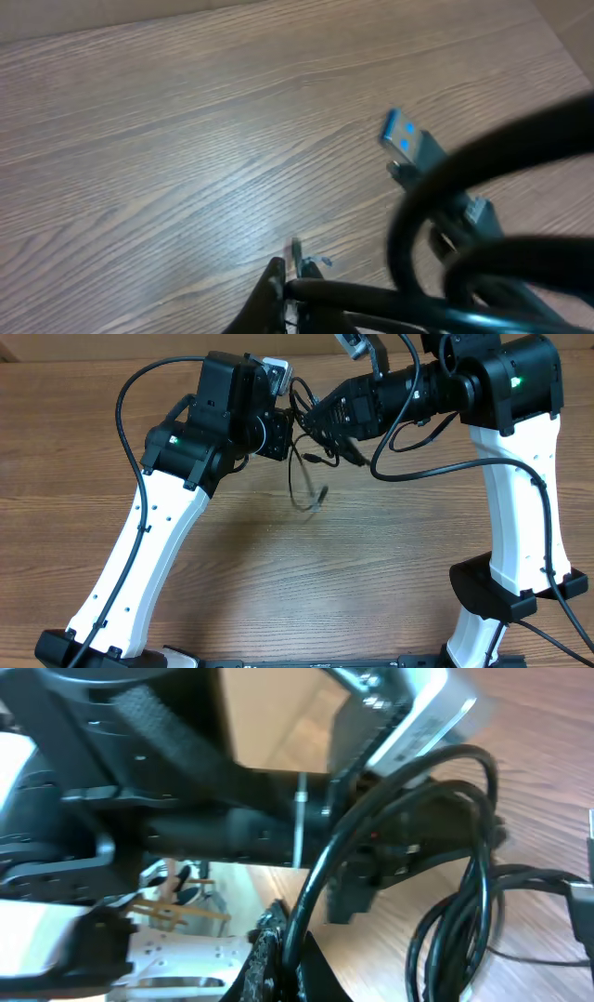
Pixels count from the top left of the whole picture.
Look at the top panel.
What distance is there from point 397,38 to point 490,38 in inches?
9.24

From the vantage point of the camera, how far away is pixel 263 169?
0.417 meters

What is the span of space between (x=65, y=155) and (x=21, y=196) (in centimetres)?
6.2

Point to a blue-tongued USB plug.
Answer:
(408, 141)

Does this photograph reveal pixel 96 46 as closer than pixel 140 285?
No

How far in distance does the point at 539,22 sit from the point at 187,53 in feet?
2.566

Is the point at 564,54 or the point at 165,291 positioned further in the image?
the point at 564,54

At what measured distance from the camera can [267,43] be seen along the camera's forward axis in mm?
484

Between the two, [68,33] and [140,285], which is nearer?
[140,285]

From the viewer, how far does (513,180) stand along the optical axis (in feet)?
1.719

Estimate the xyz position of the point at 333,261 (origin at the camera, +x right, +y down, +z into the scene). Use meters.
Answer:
(0.048, 0.125, 0.401)

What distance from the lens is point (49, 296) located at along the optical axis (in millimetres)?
315

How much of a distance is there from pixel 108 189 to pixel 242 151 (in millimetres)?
169

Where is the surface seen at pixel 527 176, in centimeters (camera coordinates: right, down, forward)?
(41.3, 1.5, 53.6)

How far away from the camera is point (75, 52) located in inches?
15.86

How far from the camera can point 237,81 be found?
45.0 centimetres

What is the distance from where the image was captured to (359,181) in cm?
44.8

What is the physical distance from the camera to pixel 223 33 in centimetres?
47.0
